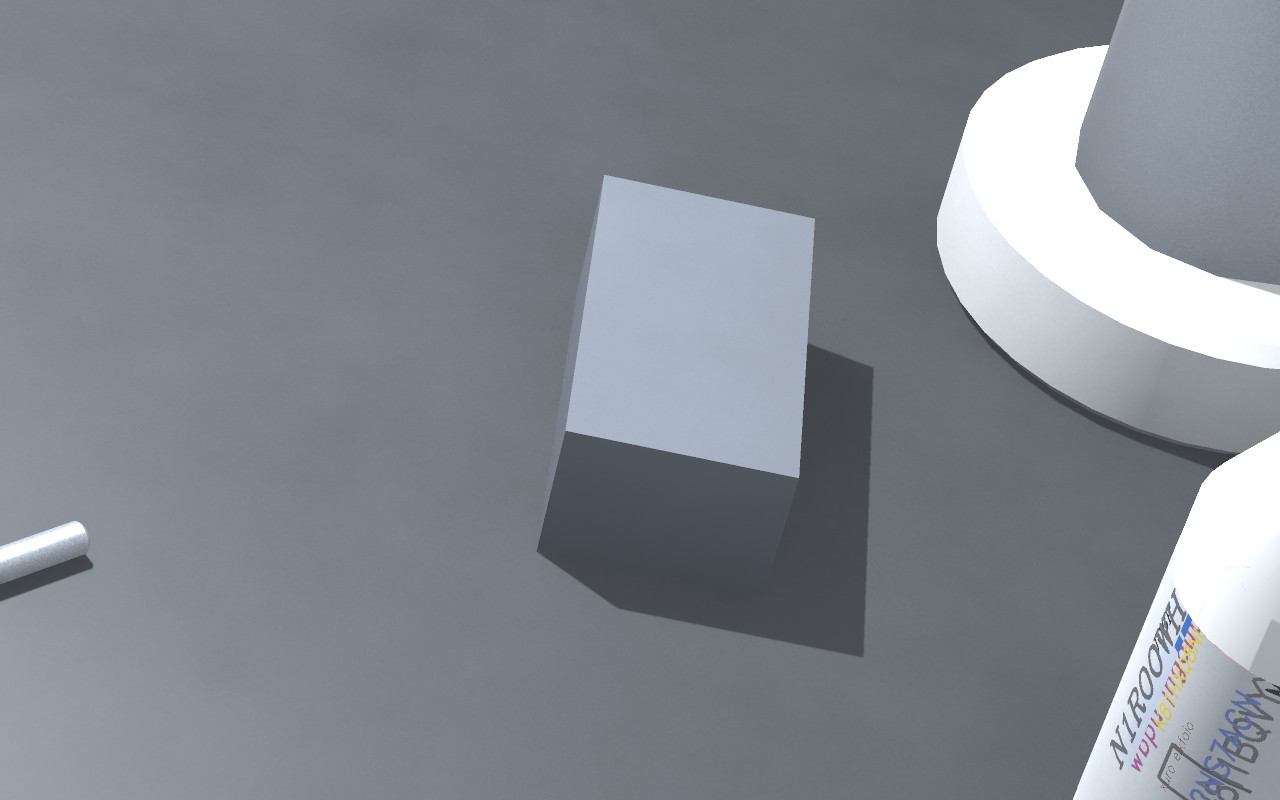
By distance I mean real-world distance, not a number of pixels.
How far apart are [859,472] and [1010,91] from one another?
131 mm

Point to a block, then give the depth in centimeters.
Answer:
[682,388], 71.8 centimeters

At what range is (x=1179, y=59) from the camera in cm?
77.2

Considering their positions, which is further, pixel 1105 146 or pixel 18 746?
pixel 1105 146

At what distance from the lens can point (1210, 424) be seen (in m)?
0.79

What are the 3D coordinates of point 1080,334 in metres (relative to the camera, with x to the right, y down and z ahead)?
(0.107, -0.016, 0.786)

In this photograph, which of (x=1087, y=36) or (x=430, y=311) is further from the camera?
(x=1087, y=36)

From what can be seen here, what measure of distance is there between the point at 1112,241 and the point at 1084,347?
2.9 centimetres

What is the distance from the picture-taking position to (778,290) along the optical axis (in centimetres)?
75.2

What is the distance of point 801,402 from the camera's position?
2.369ft

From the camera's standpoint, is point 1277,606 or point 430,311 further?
point 430,311

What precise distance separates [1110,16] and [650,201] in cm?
23.4

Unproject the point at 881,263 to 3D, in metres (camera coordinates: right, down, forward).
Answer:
(0.062, -0.035, 0.831)

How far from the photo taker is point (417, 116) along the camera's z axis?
841 mm

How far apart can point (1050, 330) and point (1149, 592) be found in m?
0.08

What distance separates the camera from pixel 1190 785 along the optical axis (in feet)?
2.07

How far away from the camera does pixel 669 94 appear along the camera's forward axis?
0.87 metres

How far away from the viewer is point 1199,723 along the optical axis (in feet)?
2.04
